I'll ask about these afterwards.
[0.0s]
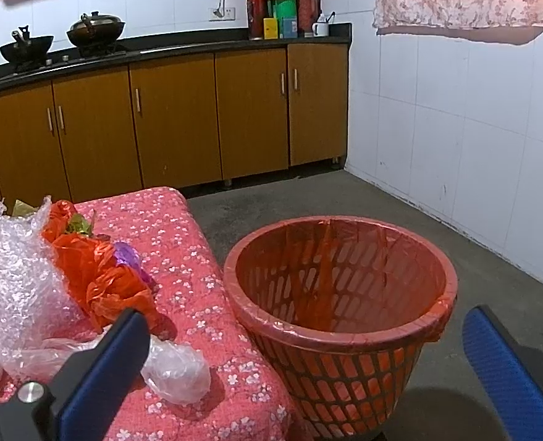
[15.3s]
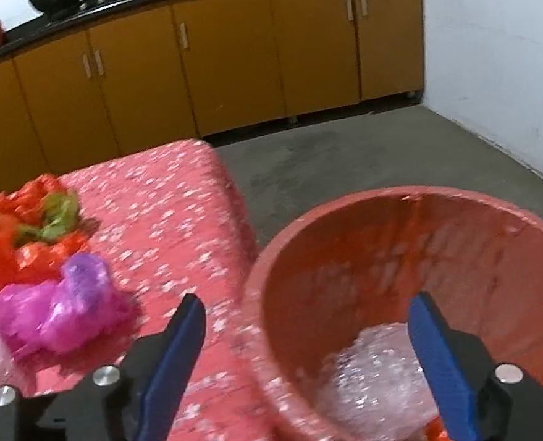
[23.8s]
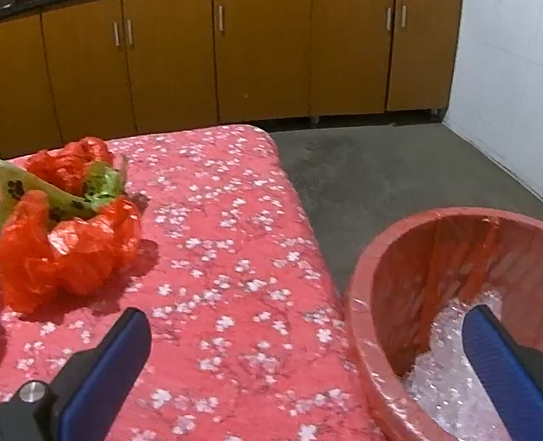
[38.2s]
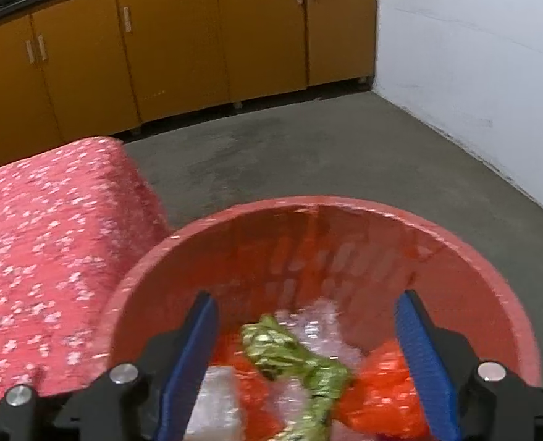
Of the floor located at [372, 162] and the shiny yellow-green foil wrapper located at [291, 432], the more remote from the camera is the floor.
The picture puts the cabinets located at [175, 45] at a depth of 142.3 centimeters.
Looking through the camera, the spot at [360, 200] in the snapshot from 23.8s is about 125.1 centimeters away.
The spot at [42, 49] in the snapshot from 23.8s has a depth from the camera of 129.8 centimeters.
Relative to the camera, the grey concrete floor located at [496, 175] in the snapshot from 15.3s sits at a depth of 120.3 centimeters.
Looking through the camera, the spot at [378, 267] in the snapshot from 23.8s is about 27.2 centimeters away.
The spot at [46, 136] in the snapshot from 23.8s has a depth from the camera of 152.7 centimeters.
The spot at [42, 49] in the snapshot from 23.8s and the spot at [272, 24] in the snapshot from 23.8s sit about 100.8 centimeters from each other.
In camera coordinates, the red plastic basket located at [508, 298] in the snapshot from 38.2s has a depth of 21.3 centimeters.
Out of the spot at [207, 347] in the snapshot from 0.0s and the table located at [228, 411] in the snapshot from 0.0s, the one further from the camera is the spot at [207, 347] in the snapshot from 0.0s.
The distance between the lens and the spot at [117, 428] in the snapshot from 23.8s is 17.3 centimeters.
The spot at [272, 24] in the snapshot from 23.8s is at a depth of 142.5 centimeters.
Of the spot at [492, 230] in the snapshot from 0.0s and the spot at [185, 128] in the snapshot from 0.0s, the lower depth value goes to the spot at [492, 230] in the snapshot from 0.0s.
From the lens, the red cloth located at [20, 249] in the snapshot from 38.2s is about 30.0 centimeters away.
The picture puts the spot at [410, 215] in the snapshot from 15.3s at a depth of 35.2 centimeters.
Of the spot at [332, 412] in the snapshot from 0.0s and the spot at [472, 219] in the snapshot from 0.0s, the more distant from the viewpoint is the spot at [472, 219] in the snapshot from 0.0s.
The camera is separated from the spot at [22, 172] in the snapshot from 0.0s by 154.2 centimeters.
